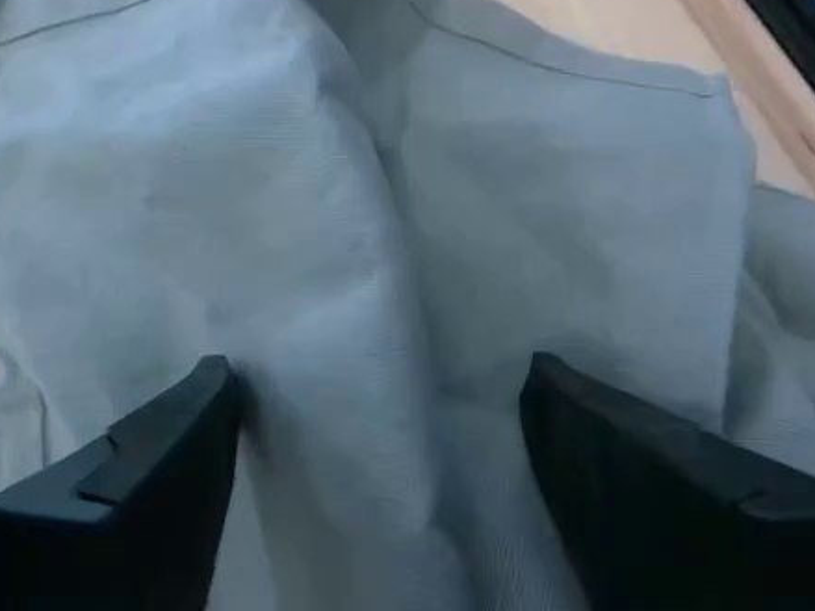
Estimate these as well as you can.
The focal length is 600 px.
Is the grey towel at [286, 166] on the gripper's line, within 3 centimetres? Nope
